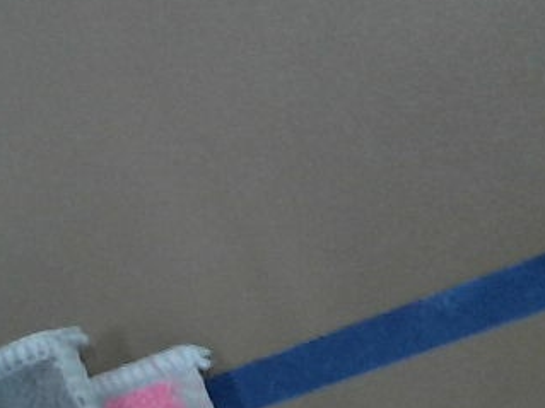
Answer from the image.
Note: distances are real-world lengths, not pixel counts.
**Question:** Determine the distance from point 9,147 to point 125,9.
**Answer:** 4.3 centimetres.

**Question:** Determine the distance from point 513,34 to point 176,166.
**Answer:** 7.3 centimetres.

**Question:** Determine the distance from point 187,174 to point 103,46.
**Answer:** 3.6 centimetres.

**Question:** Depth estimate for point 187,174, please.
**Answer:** 17.3 centimetres.

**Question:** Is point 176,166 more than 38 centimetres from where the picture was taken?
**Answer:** No.

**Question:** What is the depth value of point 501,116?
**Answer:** 15.9 centimetres.

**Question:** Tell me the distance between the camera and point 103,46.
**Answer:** 17.8 centimetres.

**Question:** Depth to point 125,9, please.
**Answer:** 17.7 centimetres.

